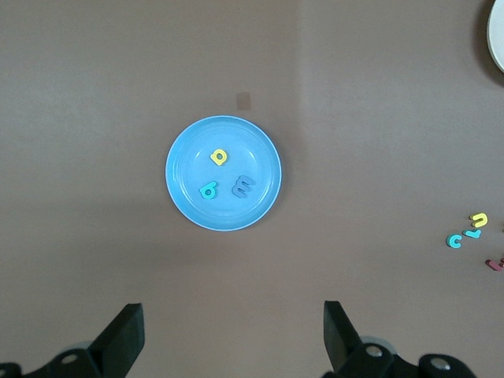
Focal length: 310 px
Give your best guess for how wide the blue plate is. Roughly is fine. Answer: Best guess: 0.20 meters.
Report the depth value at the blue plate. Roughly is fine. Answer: Approximately 0.54 meters.
